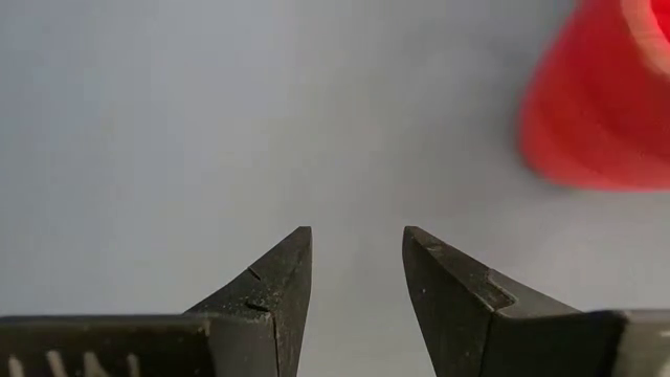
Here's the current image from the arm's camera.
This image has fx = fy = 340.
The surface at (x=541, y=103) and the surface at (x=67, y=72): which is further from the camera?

surface at (x=67, y=72)

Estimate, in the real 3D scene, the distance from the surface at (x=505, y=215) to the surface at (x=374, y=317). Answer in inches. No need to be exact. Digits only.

4

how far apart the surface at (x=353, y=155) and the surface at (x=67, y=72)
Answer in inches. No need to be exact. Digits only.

8

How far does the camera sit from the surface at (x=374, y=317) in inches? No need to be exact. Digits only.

7

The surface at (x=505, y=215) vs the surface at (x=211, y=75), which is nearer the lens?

surface at (x=505, y=215)

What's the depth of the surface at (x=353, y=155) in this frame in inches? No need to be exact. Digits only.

8

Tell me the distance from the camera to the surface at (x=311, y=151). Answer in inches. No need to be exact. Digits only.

8

